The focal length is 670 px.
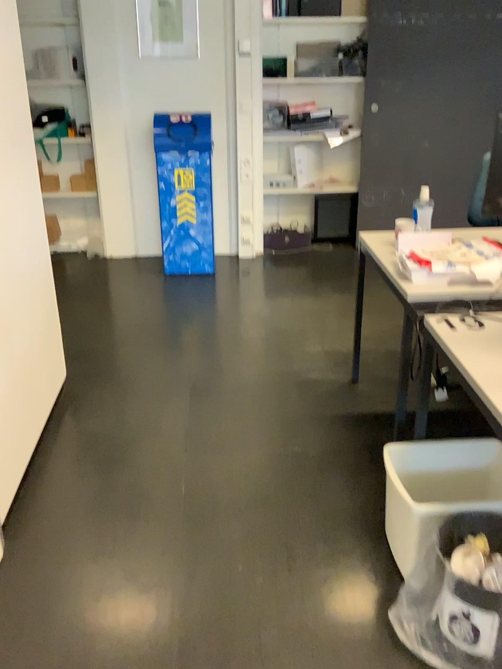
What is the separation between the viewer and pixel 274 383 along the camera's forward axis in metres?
3.24

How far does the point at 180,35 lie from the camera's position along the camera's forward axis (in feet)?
14.9

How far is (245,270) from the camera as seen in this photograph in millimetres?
4847

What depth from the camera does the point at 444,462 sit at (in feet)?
7.10

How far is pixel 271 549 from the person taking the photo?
7.12ft

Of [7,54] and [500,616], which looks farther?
[7,54]

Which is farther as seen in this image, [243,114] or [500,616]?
[243,114]

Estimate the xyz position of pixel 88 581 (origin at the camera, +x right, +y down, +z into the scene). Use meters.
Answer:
(-0.49, 0.75, 2.07)

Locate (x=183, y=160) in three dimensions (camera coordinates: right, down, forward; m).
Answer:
(-0.45, -1.15, 4.42)

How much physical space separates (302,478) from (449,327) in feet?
2.86

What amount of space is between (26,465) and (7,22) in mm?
1636

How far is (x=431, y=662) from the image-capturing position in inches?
69.2

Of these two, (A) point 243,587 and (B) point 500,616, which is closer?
(B) point 500,616

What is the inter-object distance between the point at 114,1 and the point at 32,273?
268 centimetres

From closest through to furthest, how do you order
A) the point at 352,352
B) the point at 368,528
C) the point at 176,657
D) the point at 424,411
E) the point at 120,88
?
the point at 176,657, the point at 368,528, the point at 424,411, the point at 352,352, the point at 120,88

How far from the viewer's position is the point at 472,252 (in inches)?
102

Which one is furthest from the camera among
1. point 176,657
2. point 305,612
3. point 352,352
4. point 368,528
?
point 352,352

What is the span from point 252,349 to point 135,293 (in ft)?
3.93

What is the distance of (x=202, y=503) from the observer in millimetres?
2400

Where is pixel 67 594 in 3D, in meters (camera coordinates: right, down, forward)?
(-0.55, 0.77, 2.02)

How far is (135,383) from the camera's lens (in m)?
3.25

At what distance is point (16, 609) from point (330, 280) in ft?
10.4

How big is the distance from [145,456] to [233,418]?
1.46ft
